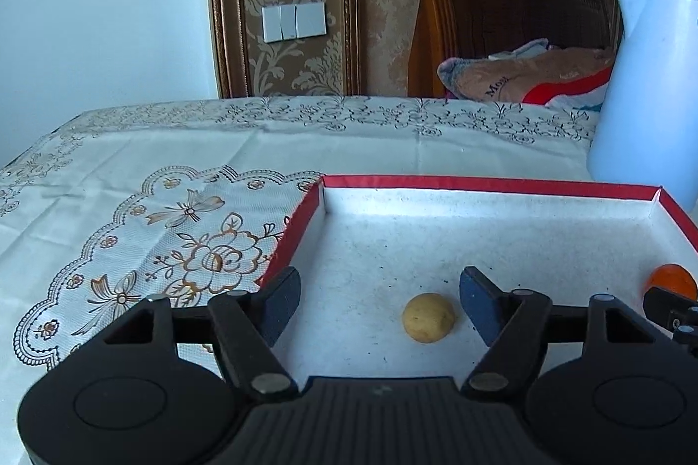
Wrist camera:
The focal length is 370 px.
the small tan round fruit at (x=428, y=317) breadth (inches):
1
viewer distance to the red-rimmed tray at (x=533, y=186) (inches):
11
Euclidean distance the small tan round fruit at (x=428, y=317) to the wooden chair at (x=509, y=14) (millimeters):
1382
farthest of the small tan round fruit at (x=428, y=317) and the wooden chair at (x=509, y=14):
wooden chair
